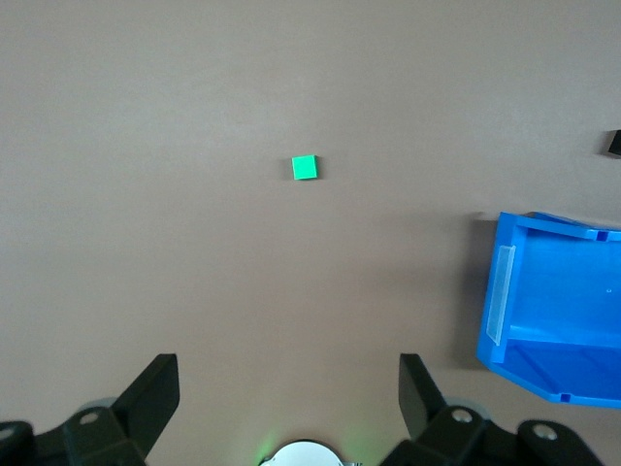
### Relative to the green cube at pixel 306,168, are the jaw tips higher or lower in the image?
The jaw tips are lower in the image.

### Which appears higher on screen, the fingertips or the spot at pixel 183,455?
The fingertips are higher in the photo.

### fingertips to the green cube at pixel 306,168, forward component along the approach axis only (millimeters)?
About 429 millimeters along the axis.

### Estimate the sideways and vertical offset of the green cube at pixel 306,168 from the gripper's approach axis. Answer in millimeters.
The gripper should go 1 millimeter left and 131 millimeters up.

